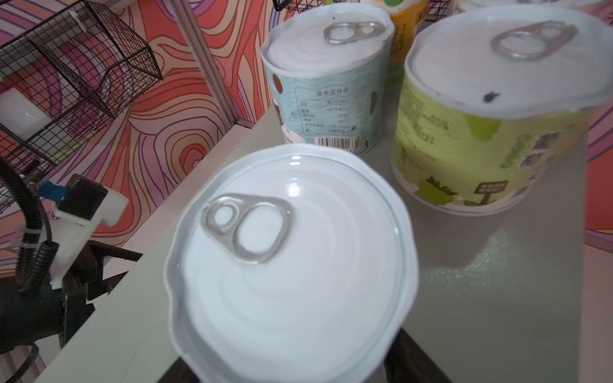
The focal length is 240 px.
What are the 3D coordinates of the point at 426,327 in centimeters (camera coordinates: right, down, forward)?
(5.3, 5.6, 10.6)

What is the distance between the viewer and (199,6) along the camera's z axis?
577 millimetres

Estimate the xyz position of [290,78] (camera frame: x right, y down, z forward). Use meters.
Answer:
(-0.009, -0.055, 0.124)

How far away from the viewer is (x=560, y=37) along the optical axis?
0.341 ft

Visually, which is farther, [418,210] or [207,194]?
[418,210]

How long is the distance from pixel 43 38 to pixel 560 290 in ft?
2.31

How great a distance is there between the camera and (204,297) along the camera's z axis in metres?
0.07

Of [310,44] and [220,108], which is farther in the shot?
[220,108]

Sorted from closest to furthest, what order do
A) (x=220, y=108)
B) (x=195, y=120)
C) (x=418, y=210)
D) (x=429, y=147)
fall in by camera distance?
(x=429, y=147), (x=418, y=210), (x=195, y=120), (x=220, y=108)

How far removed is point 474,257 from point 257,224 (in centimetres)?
10.9

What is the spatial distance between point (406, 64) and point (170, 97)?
0.71 m

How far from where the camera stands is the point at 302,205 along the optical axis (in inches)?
3.18

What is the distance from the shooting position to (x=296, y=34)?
0.483 feet

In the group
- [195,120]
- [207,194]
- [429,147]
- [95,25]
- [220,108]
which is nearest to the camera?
[207,194]

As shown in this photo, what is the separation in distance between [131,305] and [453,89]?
0.19 meters

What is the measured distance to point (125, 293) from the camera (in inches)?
5.38

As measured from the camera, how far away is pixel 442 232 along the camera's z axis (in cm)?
12.9

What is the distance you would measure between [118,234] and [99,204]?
539 millimetres

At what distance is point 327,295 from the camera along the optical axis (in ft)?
0.21

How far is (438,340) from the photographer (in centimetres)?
10.2

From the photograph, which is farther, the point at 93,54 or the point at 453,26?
the point at 93,54

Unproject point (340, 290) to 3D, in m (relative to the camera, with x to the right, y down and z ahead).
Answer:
(0.009, 0.026, 0.065)

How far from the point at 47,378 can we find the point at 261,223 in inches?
5.91
